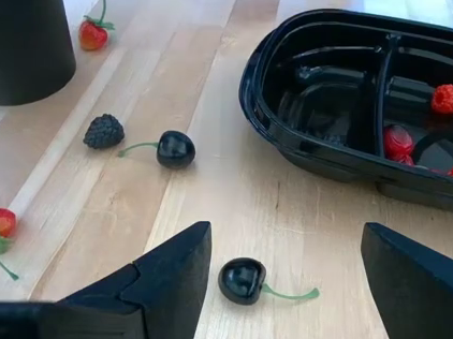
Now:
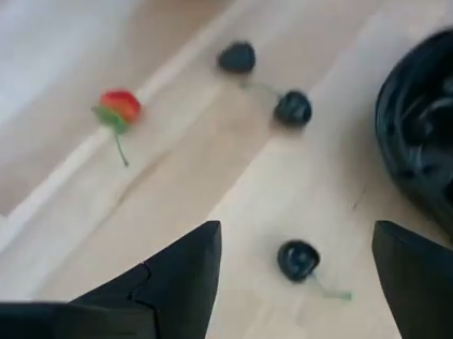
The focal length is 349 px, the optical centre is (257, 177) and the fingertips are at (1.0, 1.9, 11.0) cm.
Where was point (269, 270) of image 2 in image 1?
[220, 308]
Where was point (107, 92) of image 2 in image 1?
out of view
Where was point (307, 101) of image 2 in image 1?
[184, 136]
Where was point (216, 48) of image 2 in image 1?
[81, 134]
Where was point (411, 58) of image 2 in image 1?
[253, 60]
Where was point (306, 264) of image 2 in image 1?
[250, 278]
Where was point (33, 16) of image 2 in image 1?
out of view
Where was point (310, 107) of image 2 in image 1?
[190, 140]
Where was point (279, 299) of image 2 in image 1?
[245, 332]
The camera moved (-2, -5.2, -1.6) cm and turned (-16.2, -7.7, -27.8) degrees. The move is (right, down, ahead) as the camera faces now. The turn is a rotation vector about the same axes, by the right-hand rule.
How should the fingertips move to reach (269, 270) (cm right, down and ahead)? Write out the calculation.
Match in image 1: (220, 308)
Lens distortion: small
With the camera's turn undone = (220, 308) rotated by (16.2, 7.7, 27.8) degrees = (236, 187)
Parallax in y = 187 - 270 = -83 px
Pixels from centre = 187 - 177 = 10 px
Depth = (focal length · move down - pixels from centre · move ahead) / parallax = (349 · (-5.2) - 10 · (-1.6)) / (-83) = (-1814.8 - (-16)) / (-83) = -1798.8 / (-83) = 21.7 cm
Right of the camera = (x - centre x) · depth / focal length = (269 - 257) · 21.7 / 349 = 0.7 cm
Down from the camera = (y - centre y) · depth / focal length = (270 - 177) · 21.7 / 349 = 5.8 cm
From the fingertips = (right, down, depth) - fingertips = (0.7, 5.8, 21.7) - (1.0, 1.9, 11.0) = (-0.3, 3.9, 10.7) cm
Is that point where the fingertips would close? no
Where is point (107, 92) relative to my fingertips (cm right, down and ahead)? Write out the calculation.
Match in image 1: out of view, so can't triangulate
Depth by eye ≈ 21.6 cm
Right of the camera = (x - centre x) · depth / focal length = (107 - 257) · 21.6 / 349 = -9.3 cm
Down from the camera = (y - centre y) · depth / focal length = (92 - 177) · 21.6 / 349 = -5.3 cm
From the fingertips = (right, down, depth) - fingertips = (-9.3, -5.3, 21.6) - (1.0, 1.9, 11.0) = (-10.3, -7.2, 10.6) cm
Is that point where the fingertips would close? no
